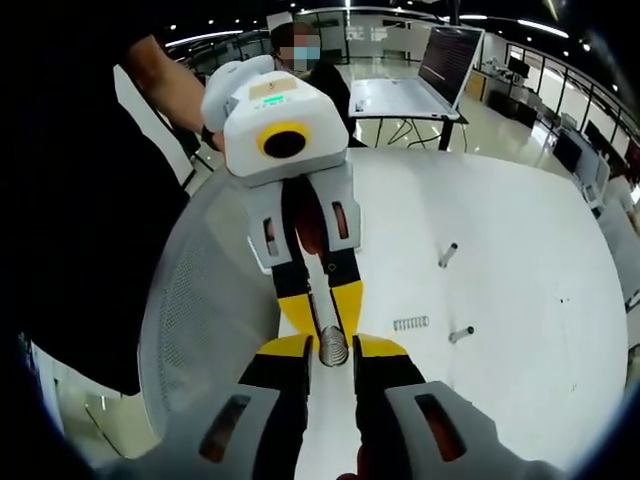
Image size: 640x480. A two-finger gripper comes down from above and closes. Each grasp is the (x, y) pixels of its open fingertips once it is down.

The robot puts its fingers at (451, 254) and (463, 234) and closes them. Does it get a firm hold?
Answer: No

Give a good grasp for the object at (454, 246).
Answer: [[438, 251], [456, 263]]

